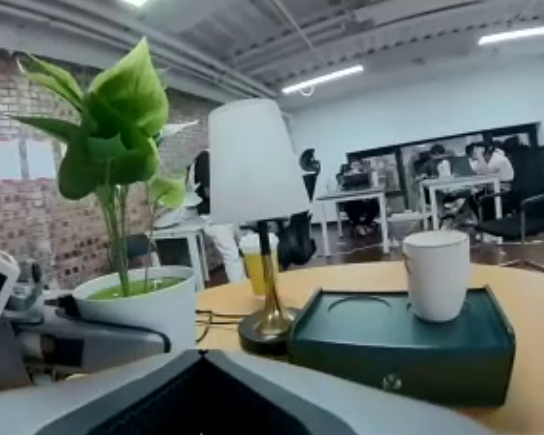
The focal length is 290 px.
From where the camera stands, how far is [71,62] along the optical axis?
1.943 meters

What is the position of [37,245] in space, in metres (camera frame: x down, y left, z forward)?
(0.219, 1.676, 1.657)

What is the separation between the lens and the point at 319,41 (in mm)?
3391

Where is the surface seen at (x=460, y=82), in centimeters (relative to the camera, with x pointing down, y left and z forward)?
(-220.8, -331.2, 447.9)

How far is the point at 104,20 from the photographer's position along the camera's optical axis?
182.1 centimetres

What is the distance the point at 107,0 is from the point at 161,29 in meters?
0.604

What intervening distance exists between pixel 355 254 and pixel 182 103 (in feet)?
9.367

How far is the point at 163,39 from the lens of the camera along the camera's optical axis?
2.328 m

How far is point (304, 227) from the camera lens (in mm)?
2239

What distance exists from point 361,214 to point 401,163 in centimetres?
157.3

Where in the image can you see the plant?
(113, 170)

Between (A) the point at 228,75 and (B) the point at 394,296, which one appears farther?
(A) the point at 228,75

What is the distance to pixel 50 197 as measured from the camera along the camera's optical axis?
70.09 inches

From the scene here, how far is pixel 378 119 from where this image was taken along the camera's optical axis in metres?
5.222

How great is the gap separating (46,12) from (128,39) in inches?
31.15

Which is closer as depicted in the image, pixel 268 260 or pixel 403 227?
pixel 268 260

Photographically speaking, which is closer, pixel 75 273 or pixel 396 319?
pixel 396 319

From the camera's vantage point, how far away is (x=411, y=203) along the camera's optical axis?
5.490 meters
